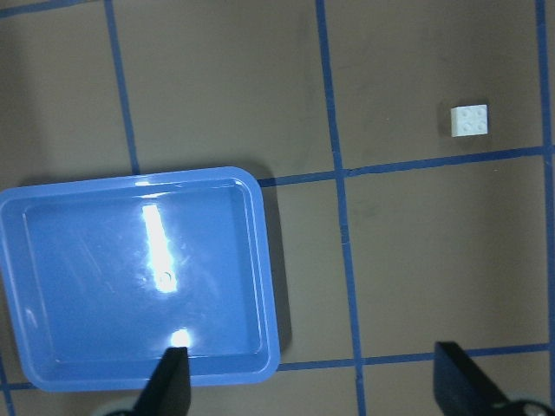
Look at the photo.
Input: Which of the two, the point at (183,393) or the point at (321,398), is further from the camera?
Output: point at (321,398)
